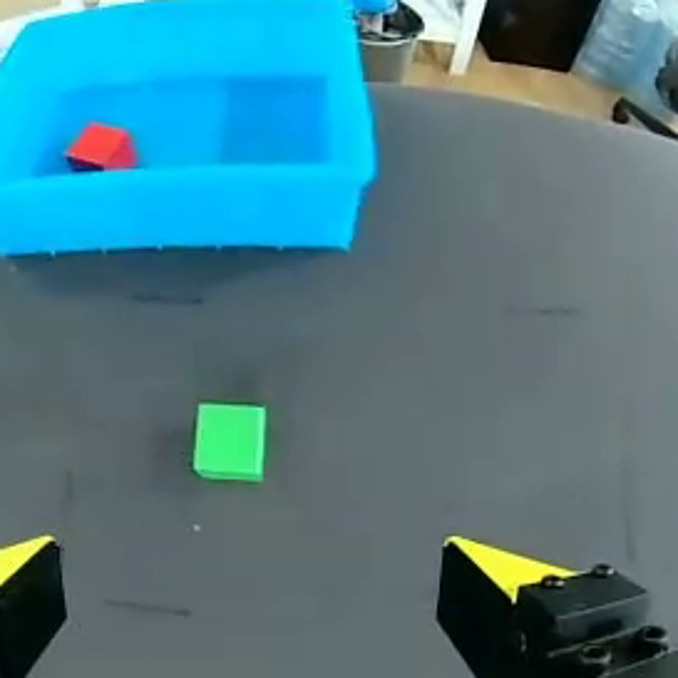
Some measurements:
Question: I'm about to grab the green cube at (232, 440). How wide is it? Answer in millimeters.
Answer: 31 mm.

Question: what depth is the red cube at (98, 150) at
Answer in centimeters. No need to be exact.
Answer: 28 cm.

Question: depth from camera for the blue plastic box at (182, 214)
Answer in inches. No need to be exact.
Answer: 10 in.

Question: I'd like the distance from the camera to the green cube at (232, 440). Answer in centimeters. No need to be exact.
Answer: 22 cm.

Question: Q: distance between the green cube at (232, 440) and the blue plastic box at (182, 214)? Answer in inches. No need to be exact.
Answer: 5 in.

